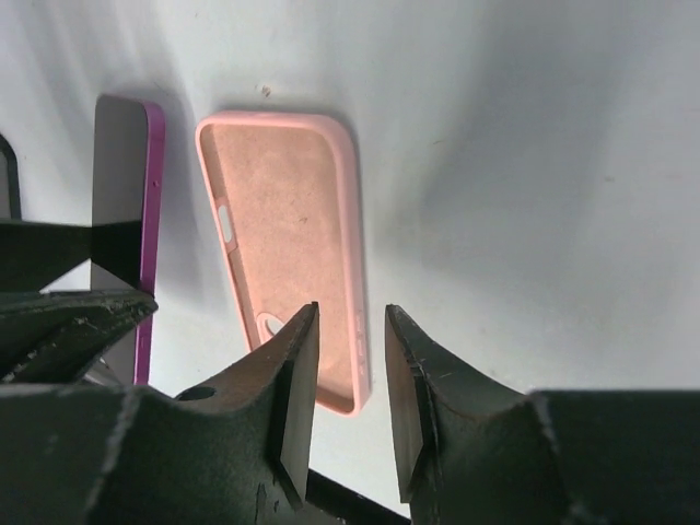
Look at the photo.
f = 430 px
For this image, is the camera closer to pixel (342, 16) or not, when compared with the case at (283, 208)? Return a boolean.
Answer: true
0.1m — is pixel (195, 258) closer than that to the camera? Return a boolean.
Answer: false
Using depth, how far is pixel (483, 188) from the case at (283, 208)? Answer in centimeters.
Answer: 9.0cm
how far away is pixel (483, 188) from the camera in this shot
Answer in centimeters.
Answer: 13.9cm
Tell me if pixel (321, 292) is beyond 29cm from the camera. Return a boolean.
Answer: false
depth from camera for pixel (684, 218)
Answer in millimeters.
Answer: 112mm
